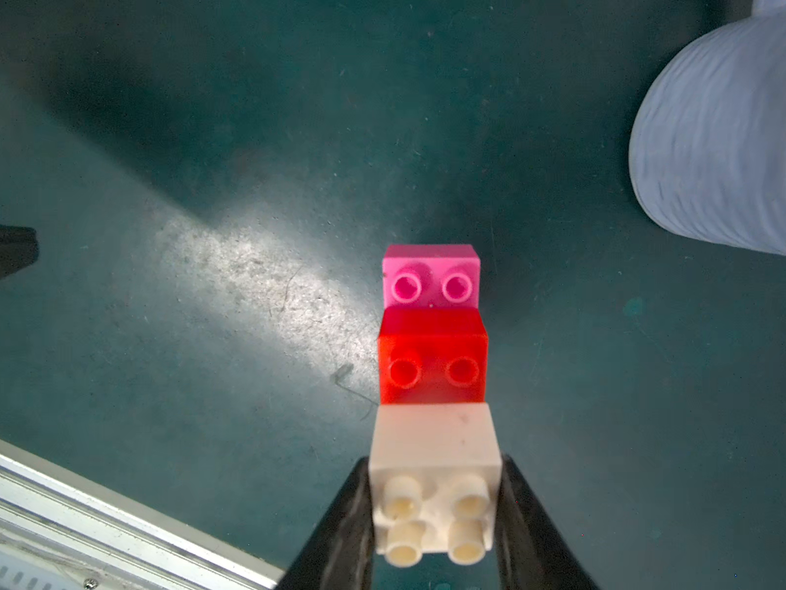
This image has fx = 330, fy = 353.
(1) Is the light blue mug less than 11 centimeters away from the gripper tips or not? (yes/no)
Solution: No.
(2) For a straight-on approach to the pink brick, what lateral and vertical repositioning does the gripper need first?
Solution: Right: 0.1 centimeters, up: 4.3 centimeters.
(3) After a 2 centimeters push forward along its pointing axis, is the end effector still shy of the pink brick? (yes/no)
Solution: Yes.
